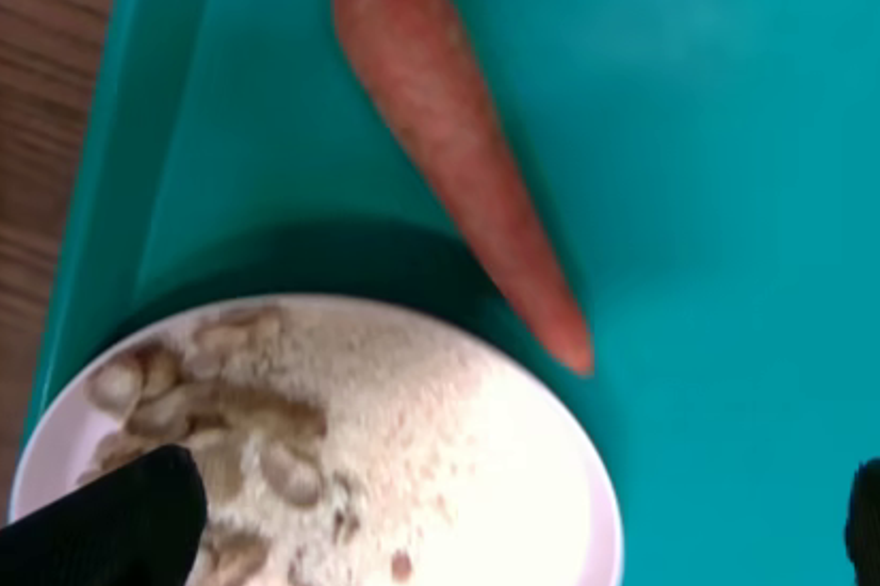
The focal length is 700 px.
Which side edge of the image, right or left, would the teal tray at <870, 184> reach first if pushed sideways along the shortest route out?
right

Panning which way, left or right, would be a mistake if you want the teal tray at <870, 184> centred in the shot?
left

